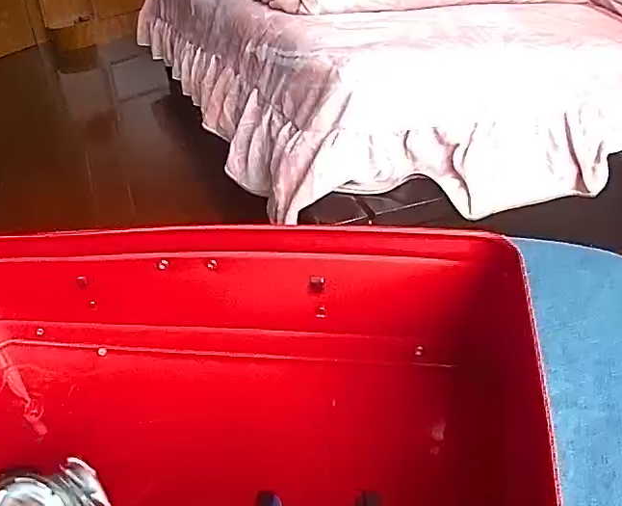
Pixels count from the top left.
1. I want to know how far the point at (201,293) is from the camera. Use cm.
The depth is 23.6 centimetres.
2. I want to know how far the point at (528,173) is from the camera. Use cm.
The depth is 87.3 centimetres.
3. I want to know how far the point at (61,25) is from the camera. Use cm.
The depth is 308.3 centimetres.
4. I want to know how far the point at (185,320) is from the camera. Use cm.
The depth is 24.6 centimetres.
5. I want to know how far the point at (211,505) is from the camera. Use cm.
The depth is 19.4 centimetres.
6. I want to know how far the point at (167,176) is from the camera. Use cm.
The depth is 160.6 centimetres.
